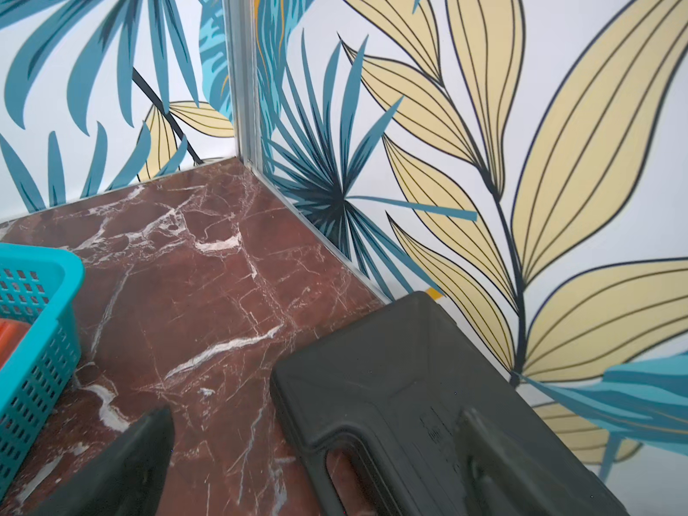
The sideways correction needed to align the end effector with the basket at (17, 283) is 26.0 centimetres left.
The sideways correction needed to align the end effector with the black case at (372, 393) is 5.1 centimetres right.
The axial distance from the jaws to the basket is 15.6 centimetres.
